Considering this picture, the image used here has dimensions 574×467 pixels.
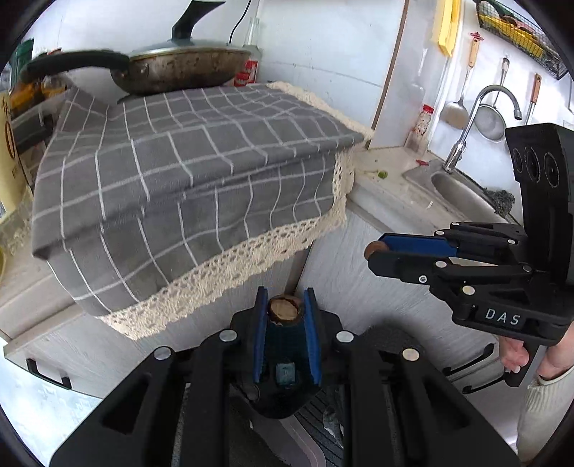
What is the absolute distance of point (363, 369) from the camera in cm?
6.1

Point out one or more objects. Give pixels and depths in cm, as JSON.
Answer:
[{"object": "tap", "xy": [459, 148], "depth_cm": 43.7}, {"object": "sink", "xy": [462, 194], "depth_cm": 47.5}, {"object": "lidded frying pan", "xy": [179, 70], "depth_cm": 24.0}]

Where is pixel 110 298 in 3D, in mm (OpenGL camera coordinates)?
(-137, -48, -128)

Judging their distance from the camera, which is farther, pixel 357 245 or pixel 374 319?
pixel 374 319

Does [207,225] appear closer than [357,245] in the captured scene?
Yes

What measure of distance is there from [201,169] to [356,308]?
40.9cm

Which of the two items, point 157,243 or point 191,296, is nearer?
point 157,243

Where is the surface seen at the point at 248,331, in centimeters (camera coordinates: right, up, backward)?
(-1.5, -3.8, -8.4)

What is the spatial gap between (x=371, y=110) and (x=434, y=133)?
39.2cm

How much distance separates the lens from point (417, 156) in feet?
1.601

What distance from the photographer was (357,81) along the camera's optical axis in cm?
35.2

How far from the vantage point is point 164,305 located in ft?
0.525

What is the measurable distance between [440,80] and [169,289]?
839 mm

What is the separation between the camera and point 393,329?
315 mm

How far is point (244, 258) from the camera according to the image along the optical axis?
0.215m

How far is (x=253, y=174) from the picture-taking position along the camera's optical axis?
0.598ft

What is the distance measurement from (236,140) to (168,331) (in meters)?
0.290

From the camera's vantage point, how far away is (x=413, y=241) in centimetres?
13.8
